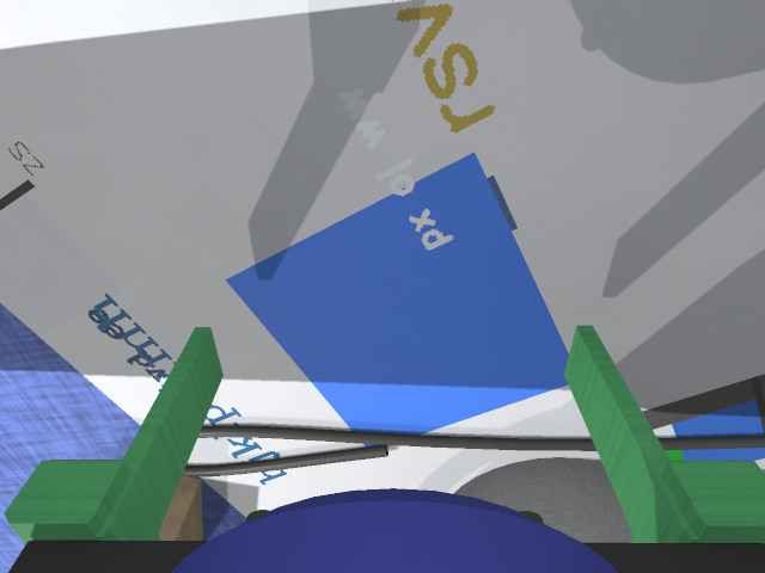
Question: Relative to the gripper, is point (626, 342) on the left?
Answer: no

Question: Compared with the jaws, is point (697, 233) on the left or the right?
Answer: right

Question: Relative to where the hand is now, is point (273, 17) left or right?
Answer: left

